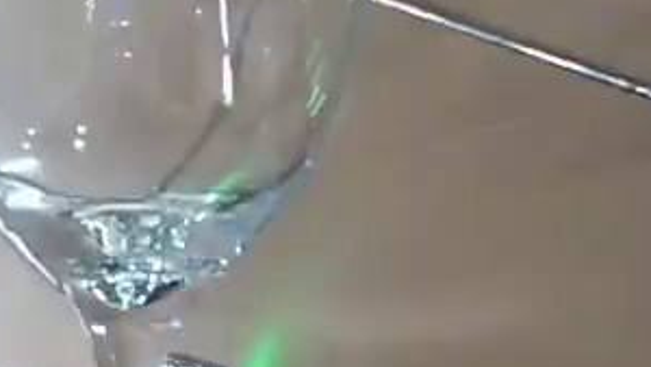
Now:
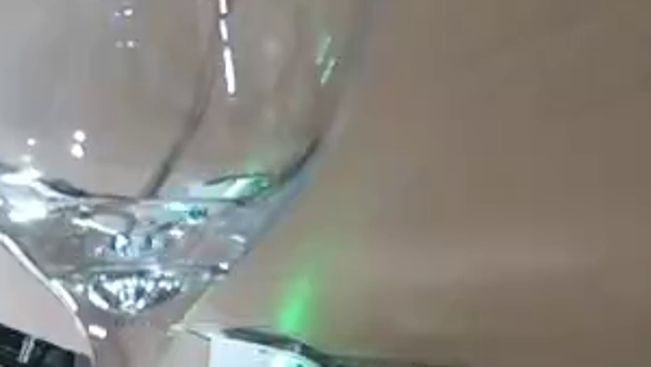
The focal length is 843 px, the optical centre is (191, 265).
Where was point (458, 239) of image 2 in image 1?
[410, 301]
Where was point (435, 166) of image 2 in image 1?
[390, 233]
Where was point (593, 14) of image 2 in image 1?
[521, 113]
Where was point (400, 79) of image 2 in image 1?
[362, 156]
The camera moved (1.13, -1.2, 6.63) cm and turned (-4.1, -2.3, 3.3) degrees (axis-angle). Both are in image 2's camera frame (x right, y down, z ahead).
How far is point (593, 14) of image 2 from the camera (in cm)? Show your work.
In image 1: (521, 113)
Lens distortion: small
Without the rotation = (521, 113) rotated by (4.1, 2.3, -3.3) degrees = (555, 26)
Shift in x = 555 - 593 = -38 px
Pixels from centre = 555 - 191 = 364 px
Depth = (focal length * move right - pixels from centre * move ahead) / shift = (843 * 1.13 - 364 * 6.63) / (-38) = (952.59 - 2413.32) / (-38) = -1460.73 / (-38) = 38.4 cm
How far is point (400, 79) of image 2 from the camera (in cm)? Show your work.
In image 1: (362, 156)
Lens distortion: small
Without the rotation = (362, 156) rotated by (4.1, 2.3, -3.3) degrees = (391, 82)
Shift in x = 391 - 400 = -9 px, too small to triangulate
Depth by eye: about 47.5 cm
